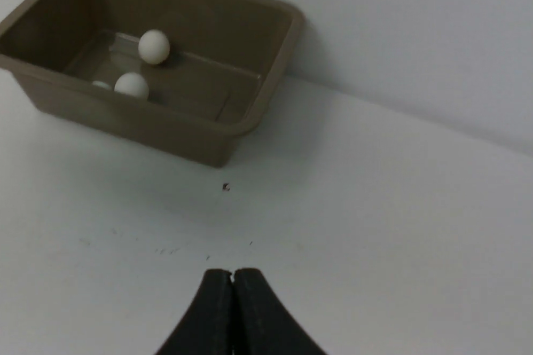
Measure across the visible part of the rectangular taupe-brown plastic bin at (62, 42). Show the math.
Physical size ~ 30.7 cm
Edge pixels: (15, 9), (273, 92)
Size in the image = sqrt((273 - 15)**2 + (92 - 9)**2) = 271 px
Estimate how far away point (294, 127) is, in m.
0.59
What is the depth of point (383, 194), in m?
0.54
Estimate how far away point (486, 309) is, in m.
0.46
